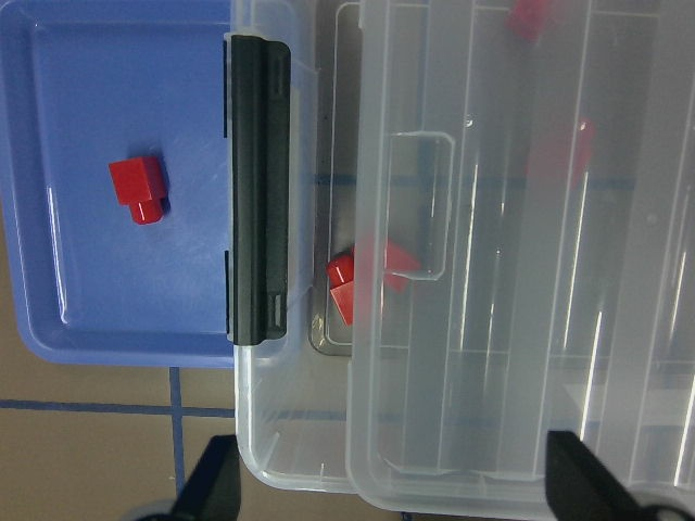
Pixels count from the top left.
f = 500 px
The red block near x=138, y=181, relative to the gripper: left side or right side? Answer in JSON. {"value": "left"}
Compute the distance along the gripper's forward axis from the finger tips to the red block near x=138, y=181. [cm] Round it. Answer in JSON. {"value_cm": 28}
